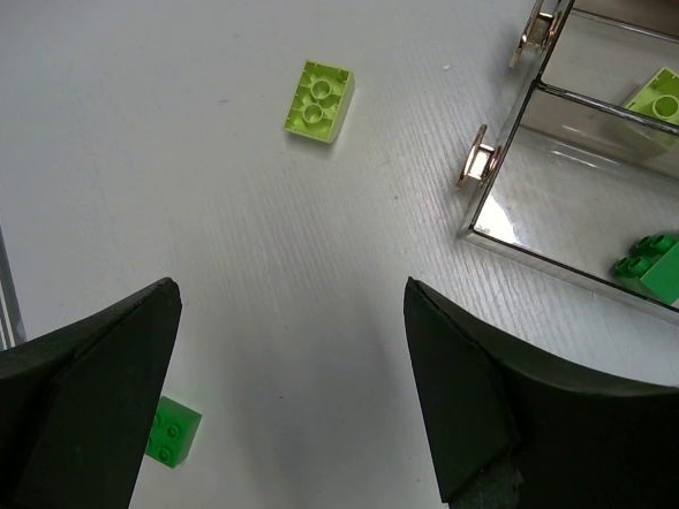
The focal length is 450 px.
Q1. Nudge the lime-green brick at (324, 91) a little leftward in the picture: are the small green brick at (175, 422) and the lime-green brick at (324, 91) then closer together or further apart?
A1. Closer together

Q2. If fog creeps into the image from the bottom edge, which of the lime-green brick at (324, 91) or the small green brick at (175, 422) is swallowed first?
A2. The small green brick

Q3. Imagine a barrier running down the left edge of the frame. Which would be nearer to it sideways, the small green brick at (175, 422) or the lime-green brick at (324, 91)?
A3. The small green brick

